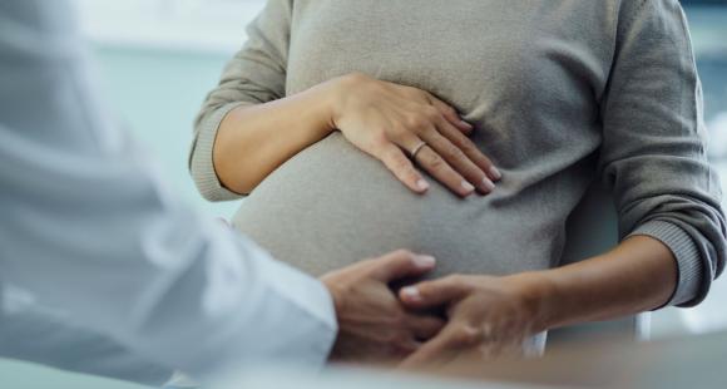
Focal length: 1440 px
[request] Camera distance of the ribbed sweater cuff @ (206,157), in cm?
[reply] 153.9 cm.
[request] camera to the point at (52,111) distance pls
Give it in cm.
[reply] 96.8 cm.
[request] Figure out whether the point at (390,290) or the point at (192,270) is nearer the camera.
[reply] The point at (192,270).
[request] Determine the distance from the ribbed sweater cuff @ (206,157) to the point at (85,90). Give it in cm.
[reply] 56.7 cm.
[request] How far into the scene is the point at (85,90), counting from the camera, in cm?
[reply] 97.3 cm.
